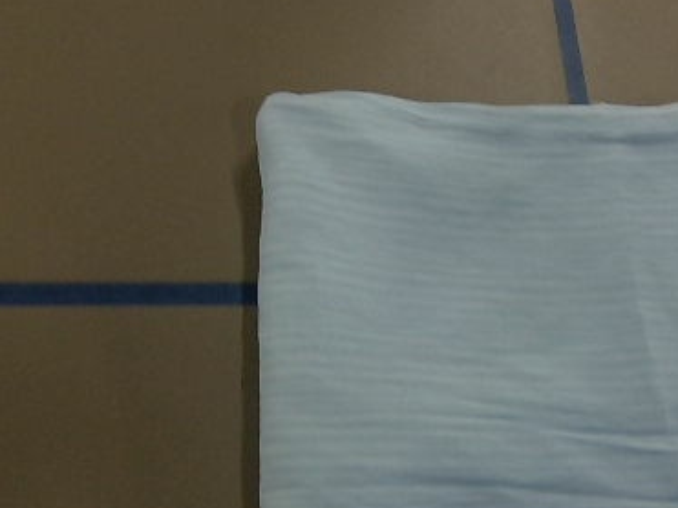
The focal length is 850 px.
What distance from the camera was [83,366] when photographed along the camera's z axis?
0.346m

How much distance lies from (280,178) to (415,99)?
79 mm

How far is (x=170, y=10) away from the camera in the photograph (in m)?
0.413

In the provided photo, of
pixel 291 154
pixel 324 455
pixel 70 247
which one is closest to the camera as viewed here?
pixel 324 455

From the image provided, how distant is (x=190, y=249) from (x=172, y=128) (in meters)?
0.060

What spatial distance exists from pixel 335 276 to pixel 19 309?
0.426ft

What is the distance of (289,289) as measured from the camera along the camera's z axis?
363 millimetres

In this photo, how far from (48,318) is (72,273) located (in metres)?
0.021

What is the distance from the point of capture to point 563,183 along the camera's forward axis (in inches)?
15.51

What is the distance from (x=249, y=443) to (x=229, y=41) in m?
0.191

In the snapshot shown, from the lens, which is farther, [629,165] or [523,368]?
[629,165]

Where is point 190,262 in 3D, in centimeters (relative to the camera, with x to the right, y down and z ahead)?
(-6.3, 0.4, 36.7)

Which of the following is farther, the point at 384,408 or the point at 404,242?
the point at 404,242

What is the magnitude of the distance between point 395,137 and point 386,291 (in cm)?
7.6

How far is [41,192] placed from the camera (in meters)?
0.372

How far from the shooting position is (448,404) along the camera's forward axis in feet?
1.147

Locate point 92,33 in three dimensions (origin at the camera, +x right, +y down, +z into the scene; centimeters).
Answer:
(-11.5, -10.2, 40.5)

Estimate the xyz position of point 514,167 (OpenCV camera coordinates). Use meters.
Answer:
(0.082, -0.041, 0.395)

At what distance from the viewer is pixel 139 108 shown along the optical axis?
39.2 cm

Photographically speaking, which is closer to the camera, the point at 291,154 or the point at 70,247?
the point at 70,247

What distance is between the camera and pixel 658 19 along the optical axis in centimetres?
43.9

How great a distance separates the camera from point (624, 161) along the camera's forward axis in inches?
15.77

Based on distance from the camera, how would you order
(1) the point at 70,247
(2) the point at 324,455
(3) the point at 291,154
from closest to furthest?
1. (2) the point at 324,455
2. (1) the point at 70,247
3. (3) the point at 291,154
